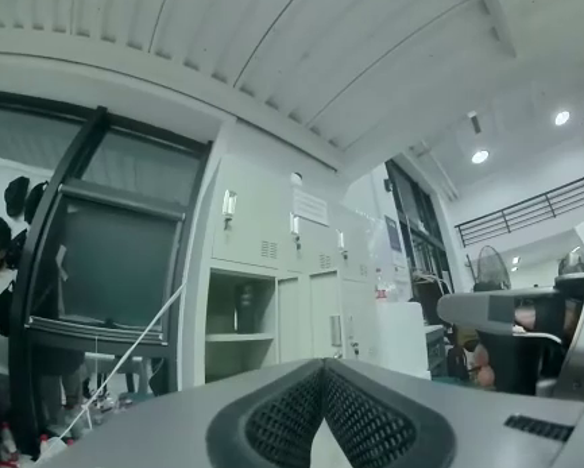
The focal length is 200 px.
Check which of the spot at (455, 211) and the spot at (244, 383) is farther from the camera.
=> spot at (455, 211)
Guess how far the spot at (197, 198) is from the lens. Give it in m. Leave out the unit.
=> 1.52
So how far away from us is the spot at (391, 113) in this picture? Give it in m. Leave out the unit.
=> 1.89
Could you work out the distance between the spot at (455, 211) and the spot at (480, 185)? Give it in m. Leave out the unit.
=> 1.18
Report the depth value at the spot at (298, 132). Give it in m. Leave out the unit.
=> 2.06
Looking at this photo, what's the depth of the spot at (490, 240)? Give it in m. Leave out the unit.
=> 4.09
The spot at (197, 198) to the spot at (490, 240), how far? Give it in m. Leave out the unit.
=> 6.66
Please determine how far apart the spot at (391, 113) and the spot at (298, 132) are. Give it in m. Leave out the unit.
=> 1.01
